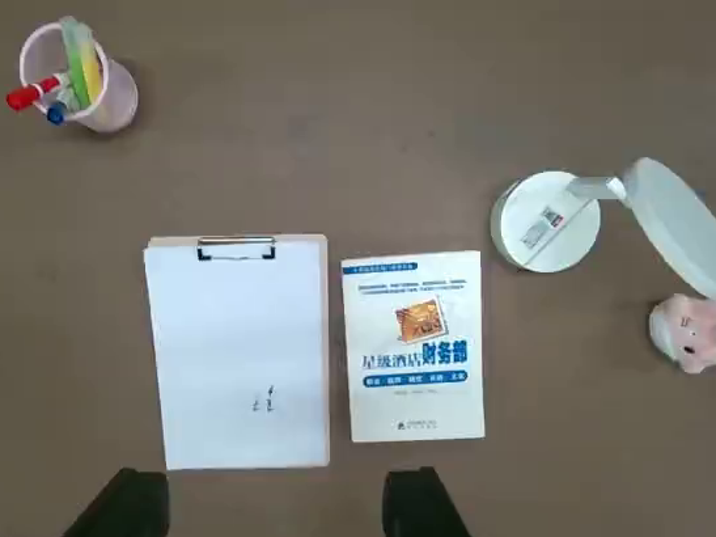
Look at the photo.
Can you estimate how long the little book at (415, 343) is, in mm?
End to end, the little book at (415, 343) spans about 246 millimetres.

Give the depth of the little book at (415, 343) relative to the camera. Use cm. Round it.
In this image, the depth of the little book at (415, 343) is roughly 64 centimetres.

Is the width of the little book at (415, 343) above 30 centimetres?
no

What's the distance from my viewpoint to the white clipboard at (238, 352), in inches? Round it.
The range from the camera to the white clipboard at (238, 352) is 26 inches.

